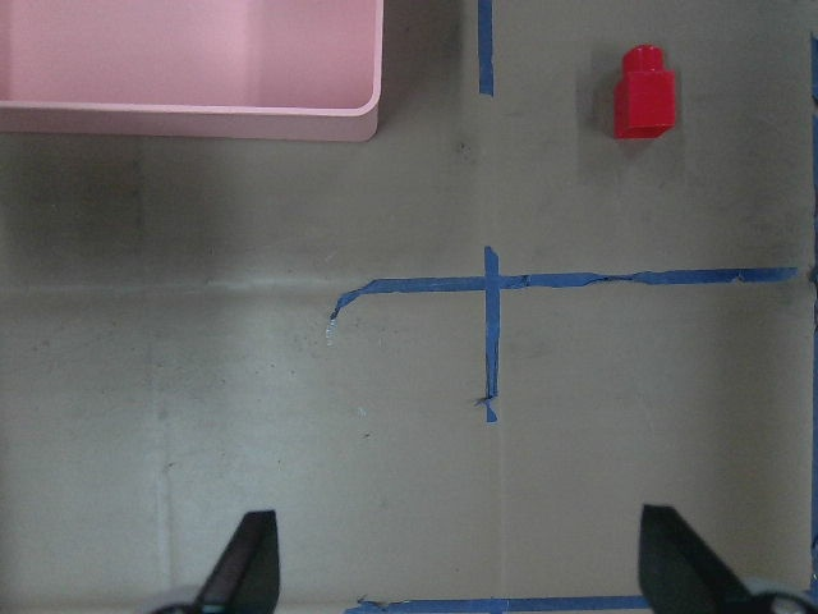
Roughly how long would you say the red block is? (Unit: centimeters)
6.0 cm
Please report the distance between the lens and the red block. (Unit: centimeters)
39.0 cm
